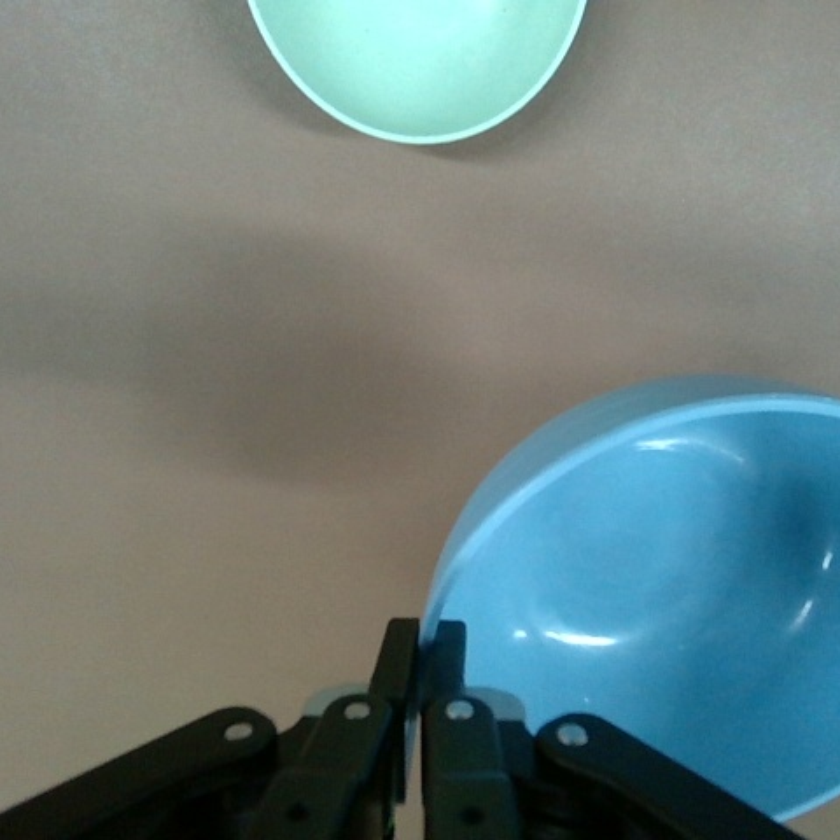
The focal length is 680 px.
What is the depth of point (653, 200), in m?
0.351
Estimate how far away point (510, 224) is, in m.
0.351
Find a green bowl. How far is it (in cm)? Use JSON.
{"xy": [410, 70], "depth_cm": 30.4}
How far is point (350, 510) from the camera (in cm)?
41.0
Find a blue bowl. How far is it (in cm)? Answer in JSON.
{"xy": [744, 569], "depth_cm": 20.0}
